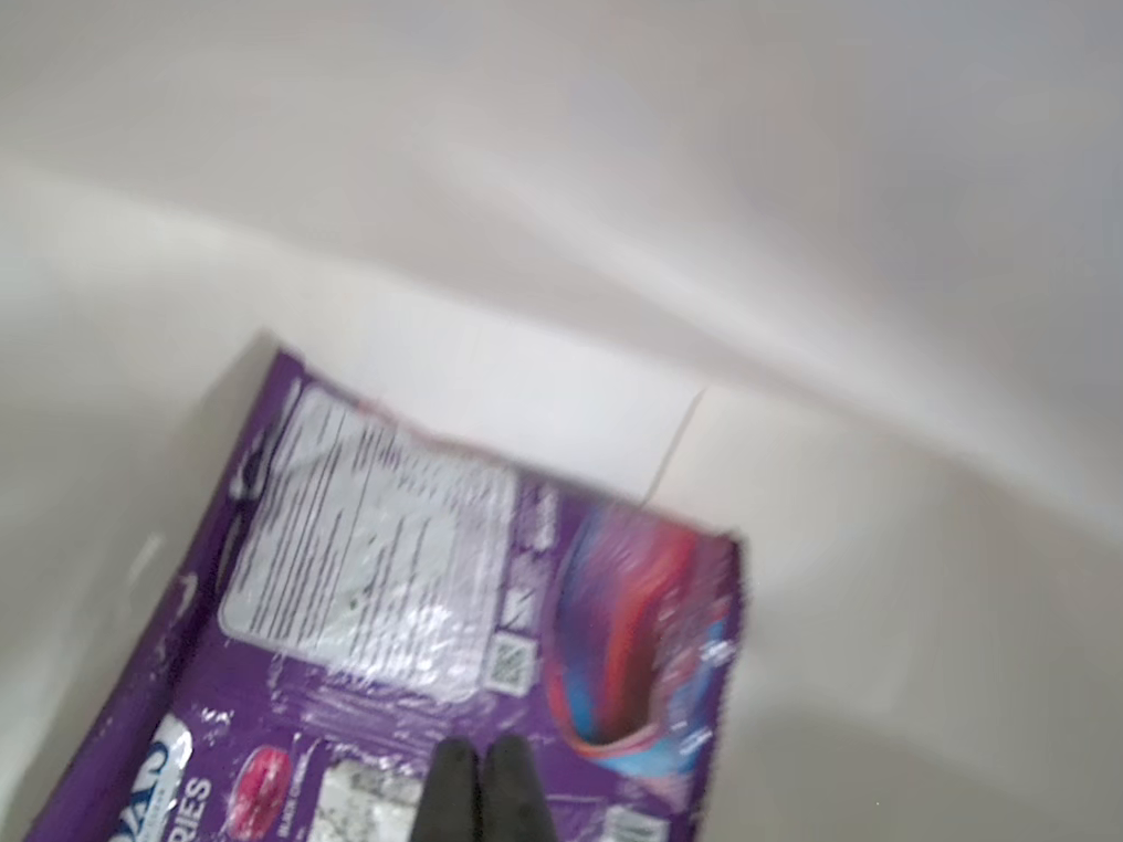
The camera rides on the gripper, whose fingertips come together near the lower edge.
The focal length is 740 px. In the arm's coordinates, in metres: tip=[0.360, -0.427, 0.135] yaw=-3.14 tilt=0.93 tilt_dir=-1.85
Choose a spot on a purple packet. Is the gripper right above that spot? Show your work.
Purple packet: at (407, 595)
Going straight down, the gripper lands at: (314, 748)
Error right in the picture ~ 0.023 m
Error up in the picture ~ 0.037 m
Picture right, in the arm's axes = (cos(yaw), sin(yaw)) = (cos(-3.14), sin(-3.14)) = (-1.000, -0.002)
Picture up, in the arm's axes = (-sin(yaw), cos(yaw)) = (0.002, -1.000)
Move = error right * picture right + error up * picture up = 0.023 * (-1.000, -0.002) + 0.037 * (0.002, -1.000) = (-0.023, -0.037) m
New position = tip + move = (0.360, -0.427) + (-0.023, -0.037) = (0.337, -0.464) m
Length of the move = sqrt((-0.023)**2 + (-0.037)**2) = 0.044 m
Lined up (within 0.02 m)? 0.044 >= 0.02, so no
